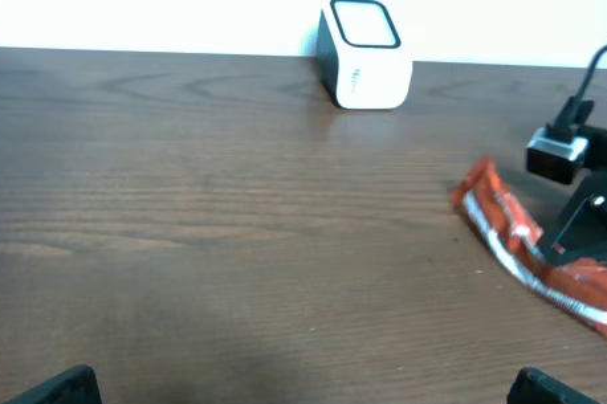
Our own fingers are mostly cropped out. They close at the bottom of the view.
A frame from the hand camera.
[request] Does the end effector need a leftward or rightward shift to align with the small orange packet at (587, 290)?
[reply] right
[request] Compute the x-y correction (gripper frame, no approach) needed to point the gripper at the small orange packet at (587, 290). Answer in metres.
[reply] right: 0.201 m, down: 0.091 m
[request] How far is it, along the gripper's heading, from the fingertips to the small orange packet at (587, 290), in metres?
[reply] 0.182 m
